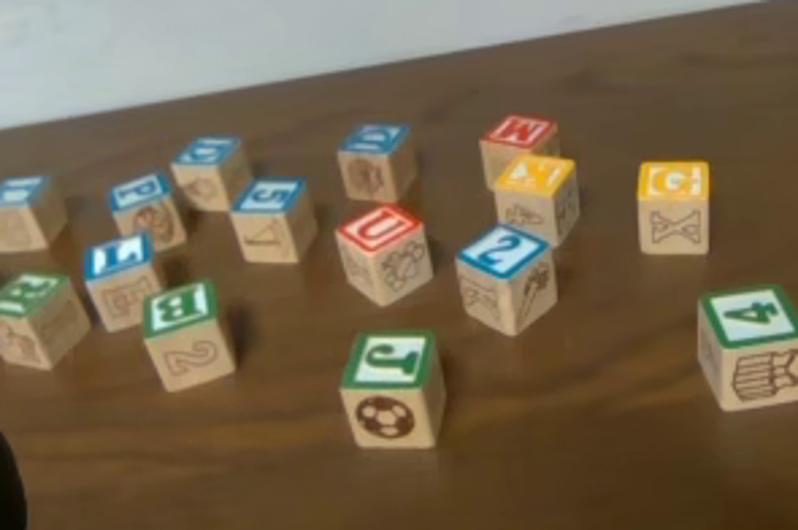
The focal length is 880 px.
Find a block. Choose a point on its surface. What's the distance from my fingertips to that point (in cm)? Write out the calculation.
Where the fingertips would meet: at (446, 505), depth ≈ 9.5 cm
Block: at (756, 344), depth ≈ 29.7 cm
Forward = object depth - fingertip depth = 29.7 - 9.5 = 20.2 cm
Right of the fingertips ≈ 10.5 cm
Down from the fingertips ≈ 2.0 cm
Distance = sqrt(forward^2 + right^2 + down^2) = sqrt(20.2^2 + 10.5^2 + 2.0^2) = 22.9 cm
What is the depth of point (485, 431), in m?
0.32
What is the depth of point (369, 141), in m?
0.46
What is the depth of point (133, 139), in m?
0.58
